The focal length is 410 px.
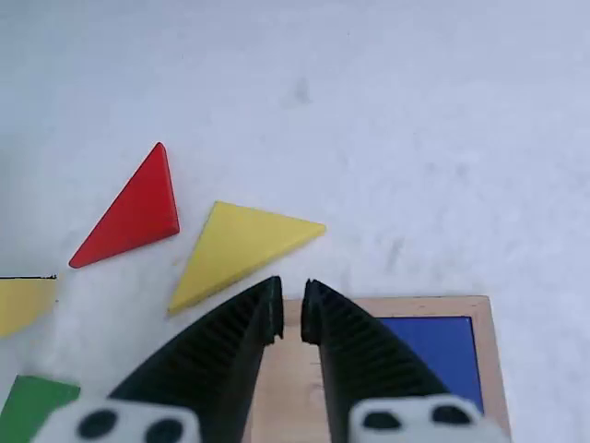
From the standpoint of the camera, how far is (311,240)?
0.23 meters

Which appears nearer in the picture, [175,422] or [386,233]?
[175,422]

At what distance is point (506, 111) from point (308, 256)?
0.14 meters

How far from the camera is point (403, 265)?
8.39 inches

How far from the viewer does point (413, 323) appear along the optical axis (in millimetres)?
194

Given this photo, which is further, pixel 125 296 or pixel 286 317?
pixel 125 296

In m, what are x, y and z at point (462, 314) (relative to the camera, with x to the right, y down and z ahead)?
(0.072, 0.042, 0.192)

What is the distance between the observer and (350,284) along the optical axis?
214 mm

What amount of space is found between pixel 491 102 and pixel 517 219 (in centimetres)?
7.4

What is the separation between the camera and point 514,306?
195 mm

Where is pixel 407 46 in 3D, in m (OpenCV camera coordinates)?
(0.067, -0.114, 0.271)

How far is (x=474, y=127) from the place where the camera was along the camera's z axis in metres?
0.24

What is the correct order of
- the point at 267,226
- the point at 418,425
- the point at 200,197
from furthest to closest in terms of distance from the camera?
the point at 200,197 → the point at 267,226 → the point at 418,425

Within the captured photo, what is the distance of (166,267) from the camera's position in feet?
0.78

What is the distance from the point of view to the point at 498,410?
0.17 m

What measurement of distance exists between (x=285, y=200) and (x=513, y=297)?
0.418ft

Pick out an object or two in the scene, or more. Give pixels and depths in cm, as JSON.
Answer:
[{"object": "square wooden tray", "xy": [396, 303], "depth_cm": 19.9}]

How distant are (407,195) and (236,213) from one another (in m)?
0.10
